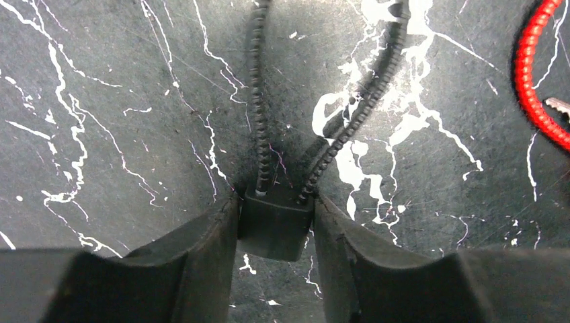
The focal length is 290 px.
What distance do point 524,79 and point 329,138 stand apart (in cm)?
8.5

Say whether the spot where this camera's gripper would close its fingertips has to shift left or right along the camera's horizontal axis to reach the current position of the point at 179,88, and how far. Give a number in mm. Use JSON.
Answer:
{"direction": "left", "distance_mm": 42}

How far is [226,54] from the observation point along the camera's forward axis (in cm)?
12.1

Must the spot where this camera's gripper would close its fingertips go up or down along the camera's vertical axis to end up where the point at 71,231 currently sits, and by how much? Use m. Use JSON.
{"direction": "down", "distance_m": 0.019}

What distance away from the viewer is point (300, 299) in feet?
0.60

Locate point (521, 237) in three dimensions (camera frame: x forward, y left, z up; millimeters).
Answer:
(163, -138, -42)

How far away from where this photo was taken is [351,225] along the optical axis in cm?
10.0

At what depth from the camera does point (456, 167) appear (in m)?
0.14

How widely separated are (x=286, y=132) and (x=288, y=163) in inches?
0.62

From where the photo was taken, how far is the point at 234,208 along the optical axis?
0.456 feet

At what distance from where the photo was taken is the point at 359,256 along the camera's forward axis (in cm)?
7.2

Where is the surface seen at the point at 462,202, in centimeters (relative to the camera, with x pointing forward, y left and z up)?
(15.3, -9.7, -2.0)

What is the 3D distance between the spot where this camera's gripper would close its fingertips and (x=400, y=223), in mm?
71

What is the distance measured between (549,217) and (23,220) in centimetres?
28.7

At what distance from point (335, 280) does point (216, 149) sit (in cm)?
7.9

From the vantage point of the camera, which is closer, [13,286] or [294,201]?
[13,286]

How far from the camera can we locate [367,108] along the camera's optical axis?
131 millimetres

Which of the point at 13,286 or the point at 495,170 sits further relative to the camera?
the point at 495,170

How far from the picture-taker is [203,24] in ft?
0.38

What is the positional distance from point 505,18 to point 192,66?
13.0 cm

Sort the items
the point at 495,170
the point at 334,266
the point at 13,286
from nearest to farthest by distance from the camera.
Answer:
the point at 13,286
the point at 334,266
the point at 495,170

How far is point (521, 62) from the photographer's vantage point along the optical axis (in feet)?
0.39

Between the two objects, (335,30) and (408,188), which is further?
(408,188)

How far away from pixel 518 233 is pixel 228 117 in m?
0.17

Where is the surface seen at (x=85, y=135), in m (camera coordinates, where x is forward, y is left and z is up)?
(0.135, 0.091, 0.013)

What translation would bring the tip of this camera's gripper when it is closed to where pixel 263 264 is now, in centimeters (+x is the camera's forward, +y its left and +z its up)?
(2.0, 0.7, -4.0)

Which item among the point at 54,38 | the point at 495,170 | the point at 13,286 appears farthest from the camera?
the point at 495,170
